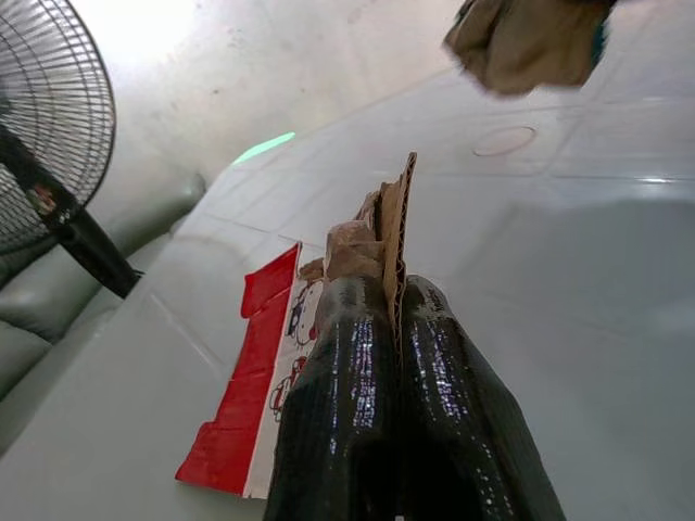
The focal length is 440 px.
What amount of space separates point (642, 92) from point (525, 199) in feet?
0.435

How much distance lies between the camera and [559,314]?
165 mm

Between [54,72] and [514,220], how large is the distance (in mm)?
617

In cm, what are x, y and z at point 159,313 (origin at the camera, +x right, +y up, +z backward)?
(-14.7, -4.0, -33.8)

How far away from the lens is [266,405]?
6.76 inches

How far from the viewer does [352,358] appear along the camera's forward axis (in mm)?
65

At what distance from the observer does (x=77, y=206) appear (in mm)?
645

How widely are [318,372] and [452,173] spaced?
0.273 metres

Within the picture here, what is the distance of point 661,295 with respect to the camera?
15.1 centimetres

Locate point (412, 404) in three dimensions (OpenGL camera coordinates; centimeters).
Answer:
(0.9, -2.1, -6.4)

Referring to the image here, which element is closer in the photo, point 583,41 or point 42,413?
point 583,41

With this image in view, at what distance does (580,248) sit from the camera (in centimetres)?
19.0

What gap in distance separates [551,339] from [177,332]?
233 millimetres

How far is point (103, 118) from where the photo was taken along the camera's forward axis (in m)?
0.607

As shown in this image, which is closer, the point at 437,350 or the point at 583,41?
the point at 437,350

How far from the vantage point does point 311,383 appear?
2.55 inches

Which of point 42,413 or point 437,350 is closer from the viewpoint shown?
point 437,350

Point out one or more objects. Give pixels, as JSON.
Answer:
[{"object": "cardboard scrap", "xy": [394, 233]}]
